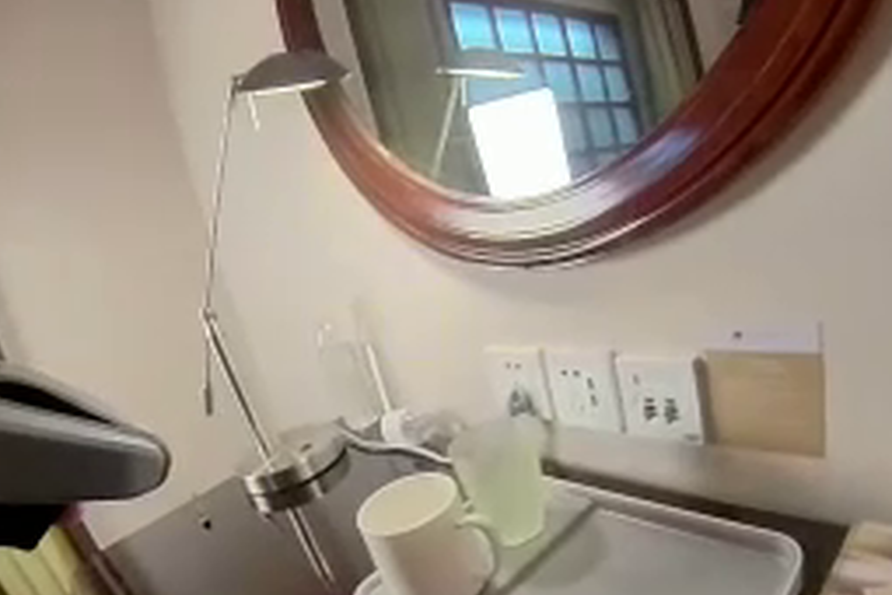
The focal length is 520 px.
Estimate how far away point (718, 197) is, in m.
0.383
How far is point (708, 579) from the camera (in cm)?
36.9
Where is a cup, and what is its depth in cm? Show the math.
Position in the image: (418, 544)
Edge pixels: (377, 576), (475, 520)
Apparent size = sqrt((475 - 377)^2 + (576 - 520)^2) = 113 px
True size: about 8.8 cm
Distance from the camera = focal length * true size / apparent size = 520 * 8.8 / 113 = 40.5 cm
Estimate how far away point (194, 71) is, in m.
1.009
